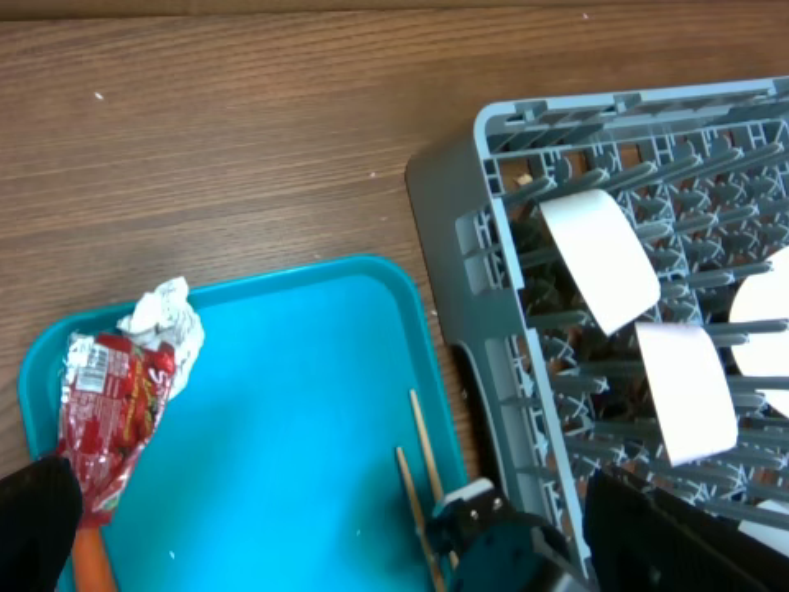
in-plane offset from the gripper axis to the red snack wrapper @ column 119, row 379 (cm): 14.3 to the left; 13.2 down
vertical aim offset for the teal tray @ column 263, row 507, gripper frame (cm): 24.6 down
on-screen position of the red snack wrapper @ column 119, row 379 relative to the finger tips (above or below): above
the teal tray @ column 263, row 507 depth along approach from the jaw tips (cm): 21.9
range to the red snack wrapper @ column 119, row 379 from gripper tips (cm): 29.5
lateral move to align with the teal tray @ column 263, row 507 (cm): 5.3 to the left
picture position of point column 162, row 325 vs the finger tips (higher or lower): higher
